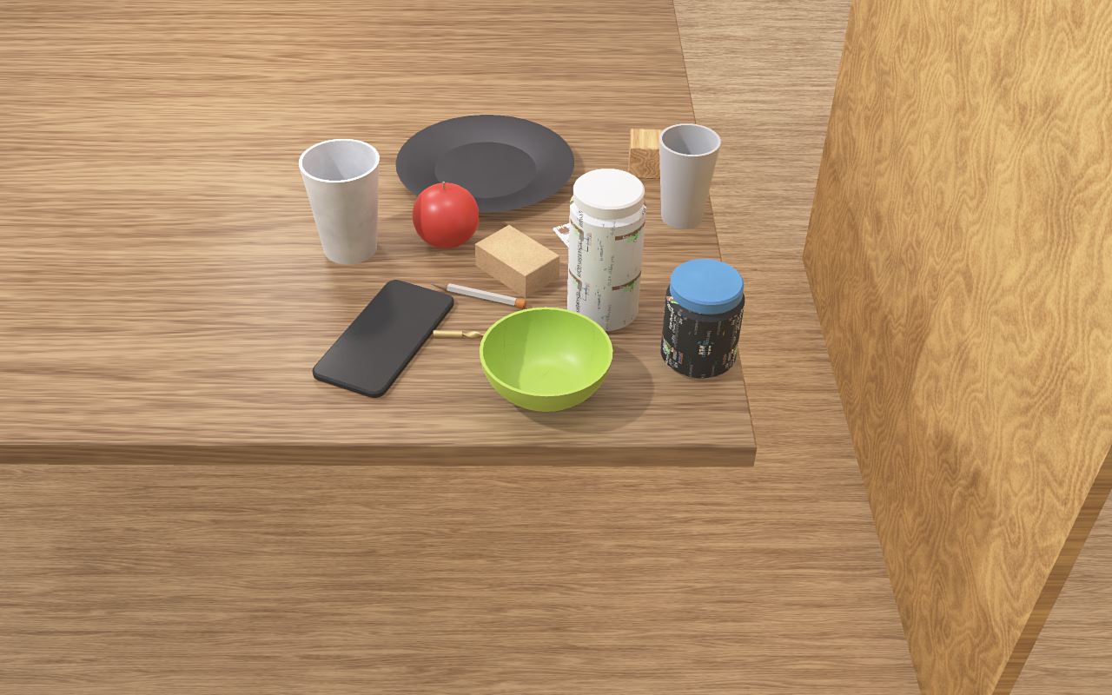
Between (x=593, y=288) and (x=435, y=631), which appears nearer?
(x=593, y=288)

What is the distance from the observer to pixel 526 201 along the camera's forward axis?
4.319 ft

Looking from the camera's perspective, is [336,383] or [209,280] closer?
[336,383]

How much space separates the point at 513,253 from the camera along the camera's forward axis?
1217 millimetres

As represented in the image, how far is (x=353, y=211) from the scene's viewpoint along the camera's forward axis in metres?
1.20

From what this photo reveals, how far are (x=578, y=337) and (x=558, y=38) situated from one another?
0.67 m

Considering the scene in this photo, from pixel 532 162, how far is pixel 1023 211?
552 millimetres

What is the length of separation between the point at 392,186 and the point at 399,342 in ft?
0.94

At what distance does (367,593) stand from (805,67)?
70.70 inches

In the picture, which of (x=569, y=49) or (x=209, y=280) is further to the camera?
(x=569, y=49)

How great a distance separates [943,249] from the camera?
148.0 centimetres

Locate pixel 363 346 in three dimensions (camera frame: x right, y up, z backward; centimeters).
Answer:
(-18.7, 0.1, -113.8)

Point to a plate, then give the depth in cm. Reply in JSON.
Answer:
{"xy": [487, 160], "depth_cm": 139.6}

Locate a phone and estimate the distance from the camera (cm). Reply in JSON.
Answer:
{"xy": [383, 339], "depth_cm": 114.6}

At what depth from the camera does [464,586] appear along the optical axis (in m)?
1.68

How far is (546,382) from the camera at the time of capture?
1109 mm

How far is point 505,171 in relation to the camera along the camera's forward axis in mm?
1378

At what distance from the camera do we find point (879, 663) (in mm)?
1594

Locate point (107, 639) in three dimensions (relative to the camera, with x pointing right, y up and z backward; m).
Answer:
(-0.616, -0.401, -1.604)
